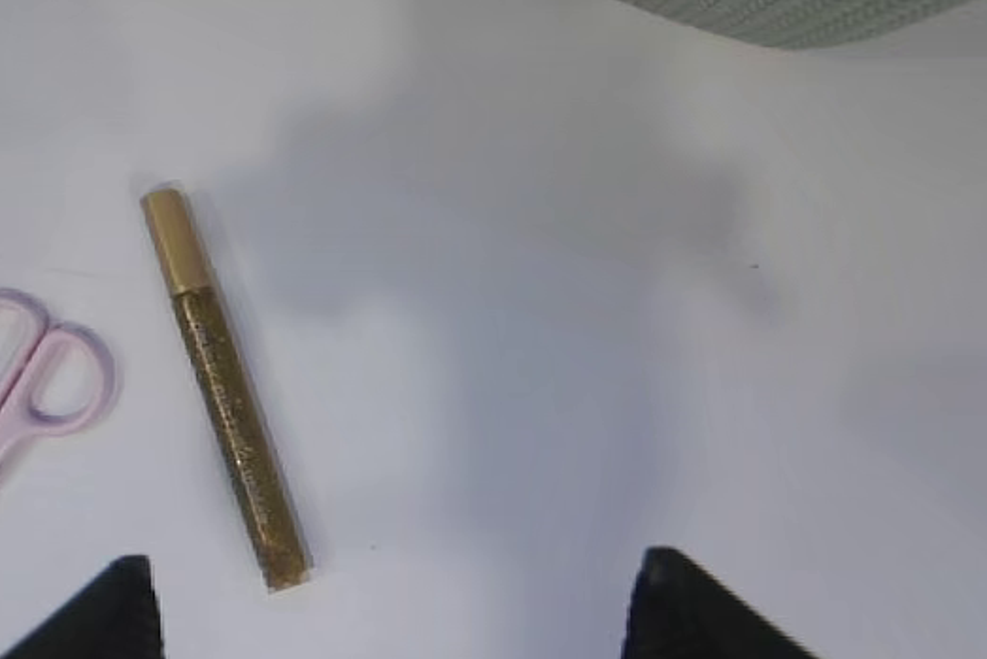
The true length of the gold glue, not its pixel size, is 130 millimeters.
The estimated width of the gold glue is 15 millimeters.
